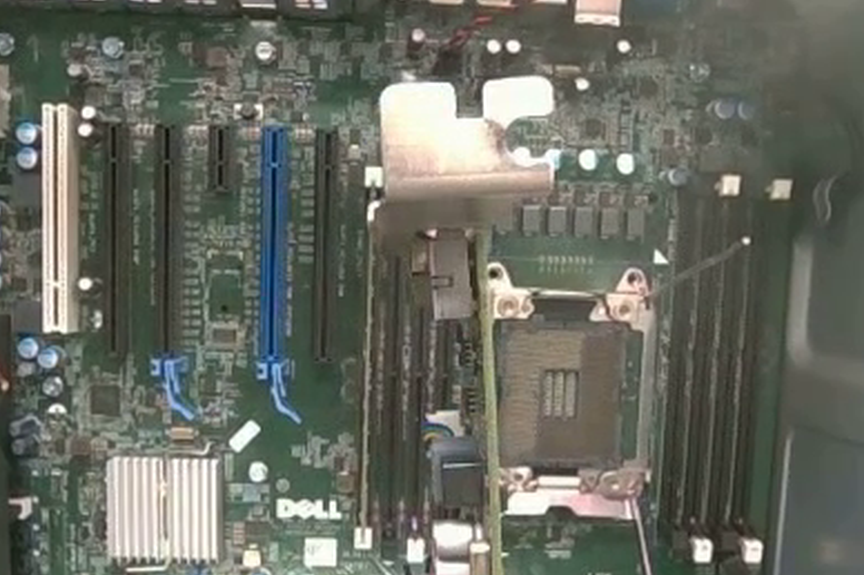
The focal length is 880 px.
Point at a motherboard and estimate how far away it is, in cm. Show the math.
Position in the image: (232, 362)
Endpoints: (16, 362), (777, 358)
Size in pixels = √((777 - 16)² + (362 - 358)²) = 761 px
Physical size ≈ 30.5 cm
Depth = focal length × physical size / size in pixels = 880 × 30.5 / 761 = 35.3 cm
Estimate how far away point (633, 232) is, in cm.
34.6
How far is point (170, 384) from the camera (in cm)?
34.1
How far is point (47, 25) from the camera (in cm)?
33.4
